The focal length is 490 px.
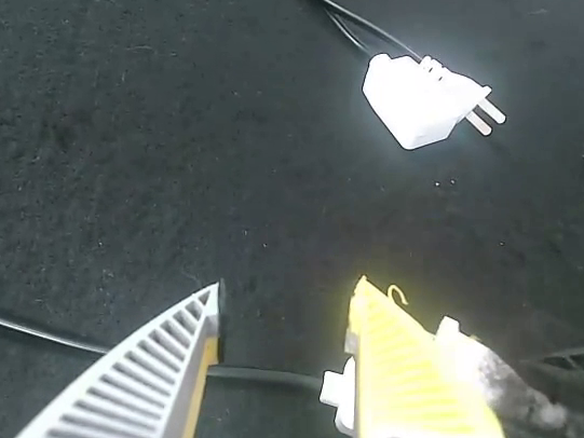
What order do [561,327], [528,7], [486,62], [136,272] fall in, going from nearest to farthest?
[136,272]
[561,327]
[486,62]
[528,7]

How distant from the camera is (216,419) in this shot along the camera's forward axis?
17.8 centimetres

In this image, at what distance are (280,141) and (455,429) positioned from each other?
0.615ft

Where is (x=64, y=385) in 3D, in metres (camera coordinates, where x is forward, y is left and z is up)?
(0.174, 0.082, -0.060)

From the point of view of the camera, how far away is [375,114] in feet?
0.88

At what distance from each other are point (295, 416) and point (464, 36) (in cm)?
25.2

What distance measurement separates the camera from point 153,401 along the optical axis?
8.7 centimetres

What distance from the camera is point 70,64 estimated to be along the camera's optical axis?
0.820 feet

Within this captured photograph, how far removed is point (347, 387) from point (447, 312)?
0.06 m

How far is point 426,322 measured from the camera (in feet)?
0.69

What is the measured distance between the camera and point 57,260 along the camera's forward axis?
19.6 cm

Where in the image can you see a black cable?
(265, 375)

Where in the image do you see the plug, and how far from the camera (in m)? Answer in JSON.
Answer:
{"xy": [335, 388], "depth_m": 0.183}

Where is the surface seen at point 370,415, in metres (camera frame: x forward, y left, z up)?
(0.079, -0.013, -0.031)

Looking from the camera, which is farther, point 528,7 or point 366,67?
point 528,7

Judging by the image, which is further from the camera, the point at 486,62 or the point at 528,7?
the point at 528,7

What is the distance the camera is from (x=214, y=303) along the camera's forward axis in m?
0.11

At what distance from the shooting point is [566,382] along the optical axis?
113mm
